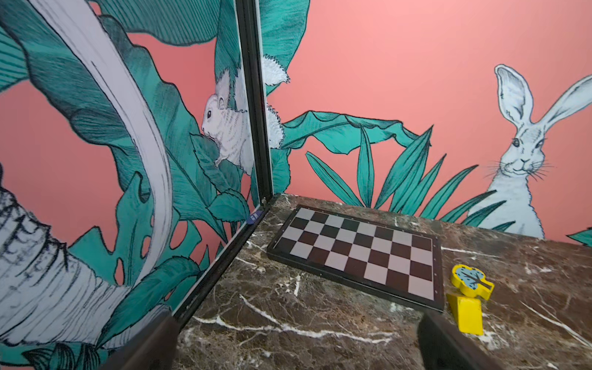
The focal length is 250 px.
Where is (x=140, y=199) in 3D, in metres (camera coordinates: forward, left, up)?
(0.337, 0.209, -0.018)

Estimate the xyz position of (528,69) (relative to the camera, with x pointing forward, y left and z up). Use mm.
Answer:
(412, -389, 180)

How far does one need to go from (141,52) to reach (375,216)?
49.1cm

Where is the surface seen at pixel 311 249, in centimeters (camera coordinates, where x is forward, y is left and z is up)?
(43.7, -2.6, -10.6)

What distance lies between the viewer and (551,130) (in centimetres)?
43.5

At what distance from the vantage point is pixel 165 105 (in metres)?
0.355

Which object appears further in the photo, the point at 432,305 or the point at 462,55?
the point at 462,55

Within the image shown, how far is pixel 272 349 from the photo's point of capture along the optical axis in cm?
32.7

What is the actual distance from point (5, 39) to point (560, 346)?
0.663 meters

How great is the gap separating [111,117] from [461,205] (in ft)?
2.080

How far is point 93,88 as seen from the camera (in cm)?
26.6

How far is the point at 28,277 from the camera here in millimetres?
235

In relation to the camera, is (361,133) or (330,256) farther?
(361,133)

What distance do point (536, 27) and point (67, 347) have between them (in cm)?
75.3

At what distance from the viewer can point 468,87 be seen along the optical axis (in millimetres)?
449

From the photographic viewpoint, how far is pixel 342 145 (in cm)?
57.1

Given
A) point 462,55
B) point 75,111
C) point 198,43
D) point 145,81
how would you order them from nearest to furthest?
point 75,111, point 145,81, point 198,43, point 462,55

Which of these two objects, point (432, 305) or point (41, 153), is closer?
point (41, 153)

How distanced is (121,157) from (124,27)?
0.141 meters

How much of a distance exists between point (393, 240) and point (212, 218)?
1.137 ft

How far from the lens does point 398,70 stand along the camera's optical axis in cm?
47.5

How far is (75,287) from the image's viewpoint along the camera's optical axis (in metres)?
0.274

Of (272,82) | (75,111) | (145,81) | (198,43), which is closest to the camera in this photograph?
(75,111)
